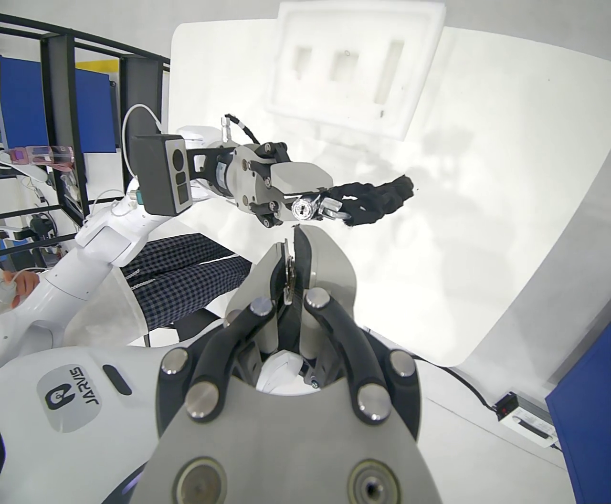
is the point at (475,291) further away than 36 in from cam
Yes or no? No.
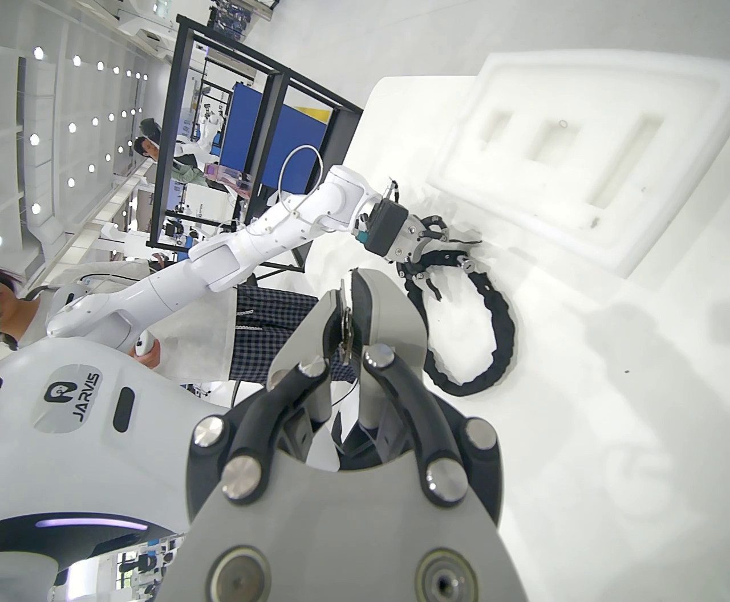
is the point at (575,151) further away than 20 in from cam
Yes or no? No.
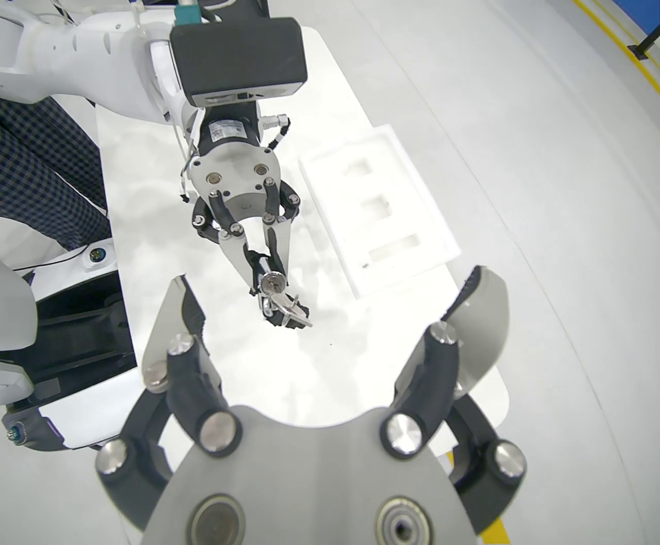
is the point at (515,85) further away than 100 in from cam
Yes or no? No.
